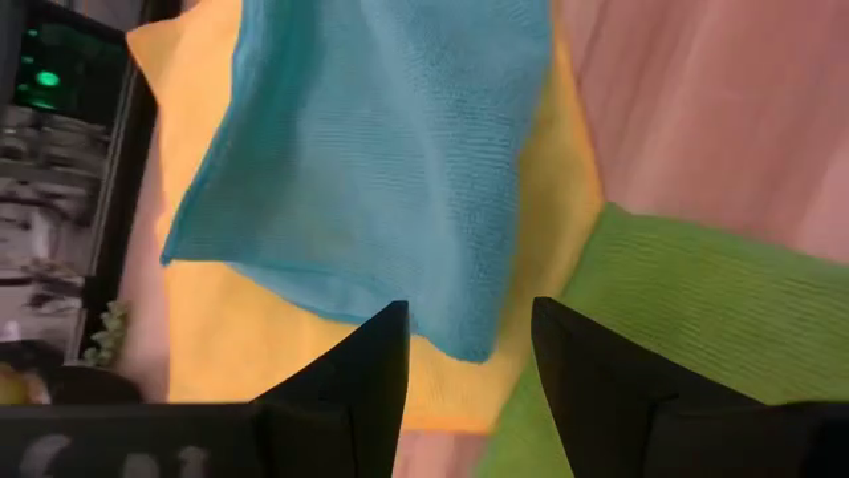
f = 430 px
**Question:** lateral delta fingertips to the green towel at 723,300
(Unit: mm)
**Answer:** That's 76mm to the right.

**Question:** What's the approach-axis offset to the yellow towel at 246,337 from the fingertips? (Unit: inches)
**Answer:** About 4.9in.

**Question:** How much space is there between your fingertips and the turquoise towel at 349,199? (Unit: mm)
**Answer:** Around 114mm to the turquoise towel at 349,199.

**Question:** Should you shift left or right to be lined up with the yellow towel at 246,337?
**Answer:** My answer: left.

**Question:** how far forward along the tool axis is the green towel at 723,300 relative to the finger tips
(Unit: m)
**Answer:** 0.015m from the fingertips.

